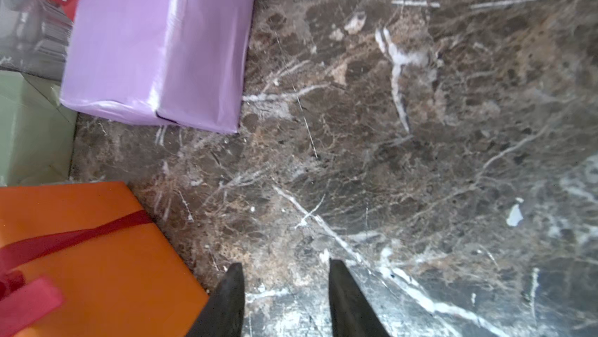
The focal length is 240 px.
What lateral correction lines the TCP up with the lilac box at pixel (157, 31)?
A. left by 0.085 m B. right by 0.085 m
A.
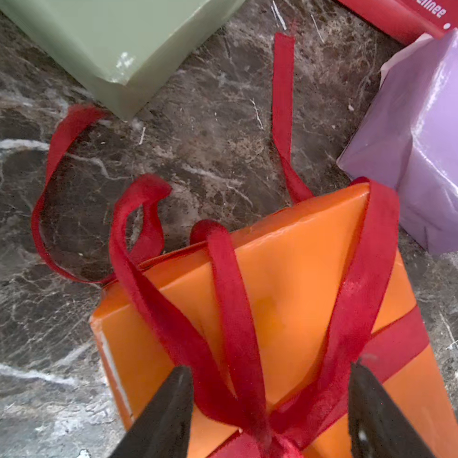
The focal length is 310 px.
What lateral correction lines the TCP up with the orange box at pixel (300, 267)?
Right by 0.014 m
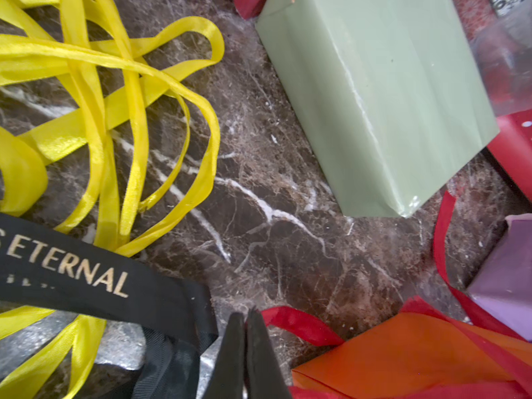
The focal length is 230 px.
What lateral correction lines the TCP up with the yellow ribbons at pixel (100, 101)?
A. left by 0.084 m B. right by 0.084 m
A.
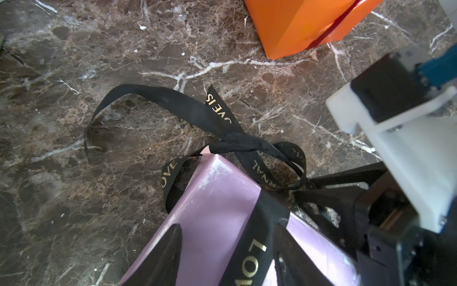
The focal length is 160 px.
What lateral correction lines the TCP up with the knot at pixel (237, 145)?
Right by 0.013 m
